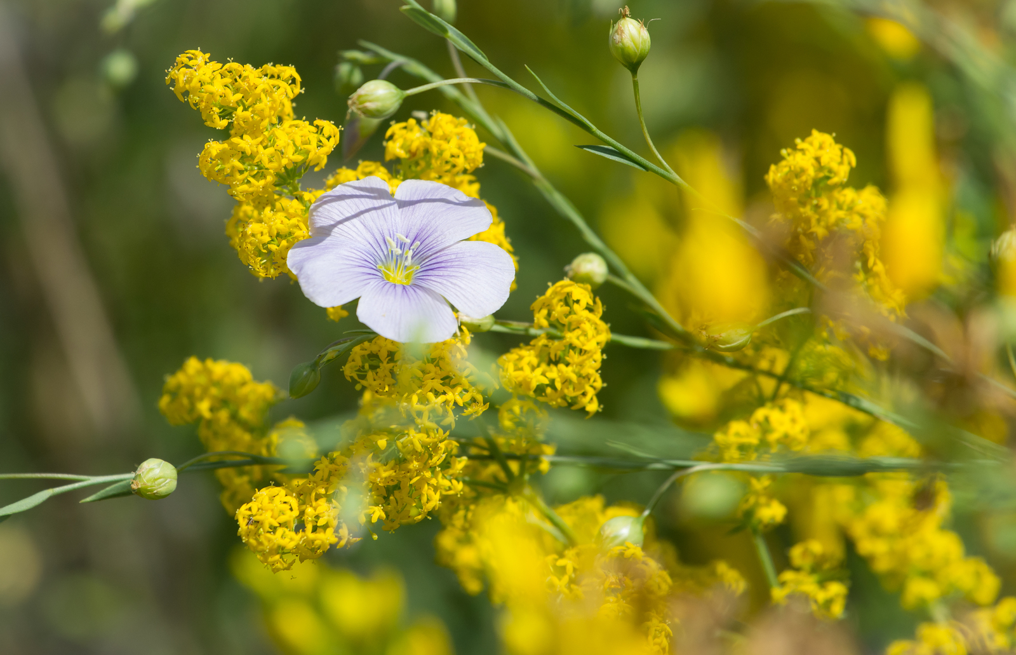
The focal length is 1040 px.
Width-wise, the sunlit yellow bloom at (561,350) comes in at 1.1 cm.
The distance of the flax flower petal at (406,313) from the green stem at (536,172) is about 3.6 cm.
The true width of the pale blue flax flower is 2.7 cm.
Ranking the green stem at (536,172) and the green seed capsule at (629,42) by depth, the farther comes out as the green stem.
